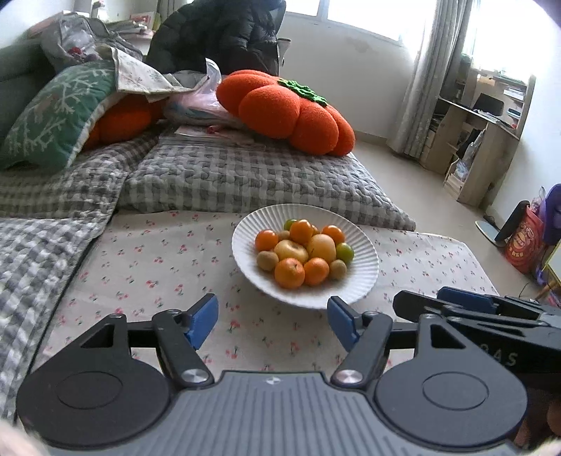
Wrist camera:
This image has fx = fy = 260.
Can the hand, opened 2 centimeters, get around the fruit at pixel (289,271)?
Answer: No.
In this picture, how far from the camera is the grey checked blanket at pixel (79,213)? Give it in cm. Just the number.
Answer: 35.9
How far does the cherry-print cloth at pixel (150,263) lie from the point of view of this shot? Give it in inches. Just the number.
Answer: 14.0
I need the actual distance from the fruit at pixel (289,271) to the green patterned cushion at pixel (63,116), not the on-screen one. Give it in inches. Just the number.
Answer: 20.4
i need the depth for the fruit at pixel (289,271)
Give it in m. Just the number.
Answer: 0.314
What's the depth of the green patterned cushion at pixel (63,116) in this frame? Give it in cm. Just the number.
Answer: 34.6
